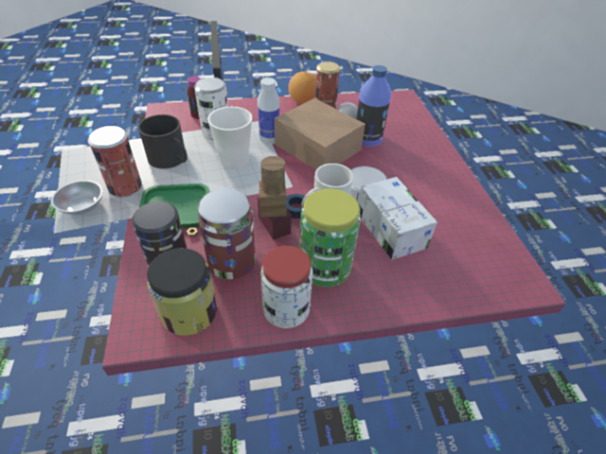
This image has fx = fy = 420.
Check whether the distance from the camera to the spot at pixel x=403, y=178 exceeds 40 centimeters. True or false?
True.

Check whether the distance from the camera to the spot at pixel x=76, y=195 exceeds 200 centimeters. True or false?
False.

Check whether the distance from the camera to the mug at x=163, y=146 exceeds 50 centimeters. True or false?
True.

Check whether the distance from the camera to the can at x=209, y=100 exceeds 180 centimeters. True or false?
False.

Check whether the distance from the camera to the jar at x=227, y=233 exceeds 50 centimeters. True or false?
True.

